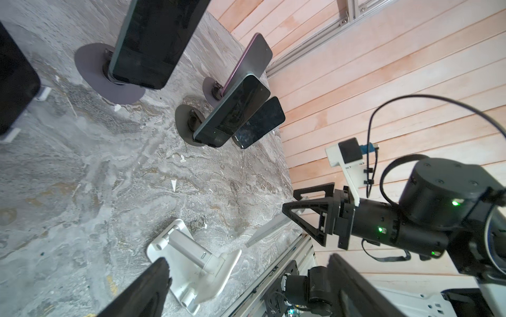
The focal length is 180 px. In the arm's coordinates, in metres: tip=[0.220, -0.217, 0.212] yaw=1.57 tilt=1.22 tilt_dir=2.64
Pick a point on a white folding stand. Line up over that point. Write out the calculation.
White folding stand: at (190, 288)
Going straight down, the gripper lands at: (103, 270)
Error right in the image ≈ 0.121 m
Error up in the image ≈ -0.024 m
Image right, in the arm's axes = (cos(yaw), sin(yaw)) = (cos(1.57), sin(1.57)) = (0.001, 1.000)
Image up, in the arm's axes = (-sin(yaw), cos(yaw)) = (-1.000, 0.001)
Move = error right * image right + error up * image up = 0.121 * (0.001, 1.000) + (-0.024) * (-1.000, 0.001) = (0.024, 0.121) m
Target = tip + move = (0.220, -0.217) + (0.024, 0.121) = (0.244, -0.096) m
Distance to move = sqrt(0.024^2 + 0.121^2) = 0.123 m
Lined up before moving (within 0.02 m)? 0.123 >= 0.02, so no
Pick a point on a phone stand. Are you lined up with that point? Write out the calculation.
Phone stand: at (92, 56)
Going straight down, the gripper lands at: (103, 270)
Error right in the image ≈ -0.095 m
Error up in the image ≈ 0.241 m
Image right, in the arm's axes = (cos(yaw), sin(yaw)) = (cos(1.57), sin(1.57)) = (0.001, 1.000)
Image up, in the arm's axes = (-sin(yaw), cos(yaw)) = (-1.000, 0.001)
Move = error right * image right + error up * image up = -0.095 * (0.001, 1.000) + 0.241 * (-1.000, 0.001) = (-0.241, -0.095) m
Target = tip + move = (0.220, -0.217) + (-0.241, -0.095) = (-0.021, -0.312) m
Distance to move = sqrt((-0.241)^2 + (-0.095)^2) = 0.259 m
Lined up (within 0.02 m)? 0.259 >= 0.02, so no
